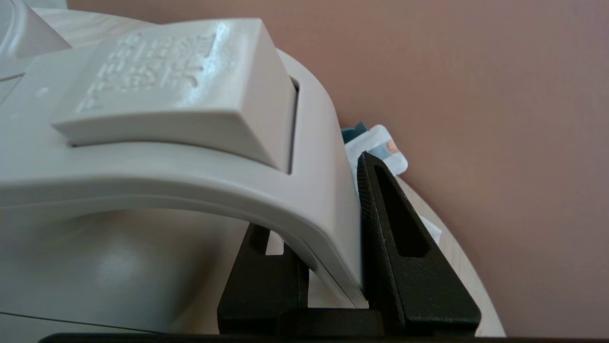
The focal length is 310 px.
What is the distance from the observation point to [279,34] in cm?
36.6

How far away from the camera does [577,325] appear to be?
0.547 m

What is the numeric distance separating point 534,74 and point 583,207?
19.7 cm

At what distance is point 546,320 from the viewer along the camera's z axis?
0.575 meters

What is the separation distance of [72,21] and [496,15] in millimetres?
442

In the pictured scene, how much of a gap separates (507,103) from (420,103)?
3.37 inches

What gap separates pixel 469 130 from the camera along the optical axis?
1.156ft

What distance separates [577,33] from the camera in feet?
0.819

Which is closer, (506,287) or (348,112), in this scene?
(348,112)

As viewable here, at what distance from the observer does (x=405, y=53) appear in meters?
0.319

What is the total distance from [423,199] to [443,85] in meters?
0.195

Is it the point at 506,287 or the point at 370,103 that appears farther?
the point at 506,287

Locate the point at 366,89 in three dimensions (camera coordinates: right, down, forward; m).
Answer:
(0.072, -0.099, 0.369)

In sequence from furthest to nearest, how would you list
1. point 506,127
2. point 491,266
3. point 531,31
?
point 491,266, point 506,127, point 531,31

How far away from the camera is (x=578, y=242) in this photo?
1.336ft

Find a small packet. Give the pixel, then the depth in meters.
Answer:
[378, 145], 0.397 meters

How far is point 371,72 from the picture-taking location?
0.352 metres

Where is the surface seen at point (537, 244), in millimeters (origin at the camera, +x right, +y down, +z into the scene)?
(334, 105, 439)
